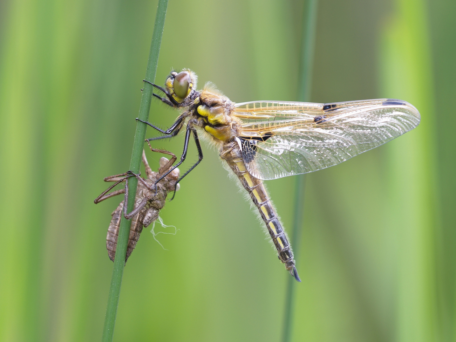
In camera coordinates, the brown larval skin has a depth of 2.5 in.
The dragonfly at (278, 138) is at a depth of 3.0 in.
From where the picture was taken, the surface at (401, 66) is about 2.5 in away.
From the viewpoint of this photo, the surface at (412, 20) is 2.5 in away.
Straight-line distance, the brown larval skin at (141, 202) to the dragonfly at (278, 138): 1.2 in.
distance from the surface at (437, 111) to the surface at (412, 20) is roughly 0.7 in
